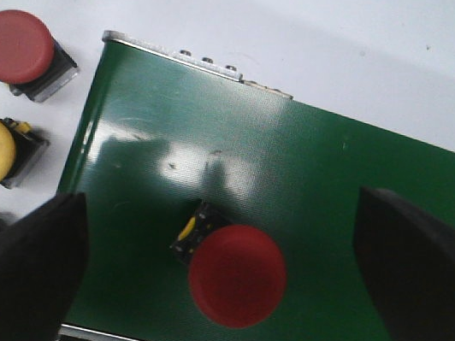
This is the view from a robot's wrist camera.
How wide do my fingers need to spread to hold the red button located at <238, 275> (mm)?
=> about 39 millimetres
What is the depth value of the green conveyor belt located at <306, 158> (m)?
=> about 0.244 metres
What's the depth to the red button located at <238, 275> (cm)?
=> about 16.3 centimetres
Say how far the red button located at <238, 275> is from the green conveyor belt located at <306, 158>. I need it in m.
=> about 0.100 metres
